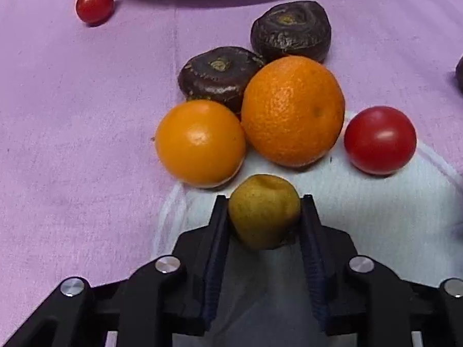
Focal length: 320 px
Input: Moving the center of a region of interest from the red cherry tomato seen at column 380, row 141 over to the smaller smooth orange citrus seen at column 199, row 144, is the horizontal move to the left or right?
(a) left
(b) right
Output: (a)
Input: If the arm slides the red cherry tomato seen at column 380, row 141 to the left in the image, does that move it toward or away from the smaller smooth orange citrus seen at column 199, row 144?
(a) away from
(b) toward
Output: (b)
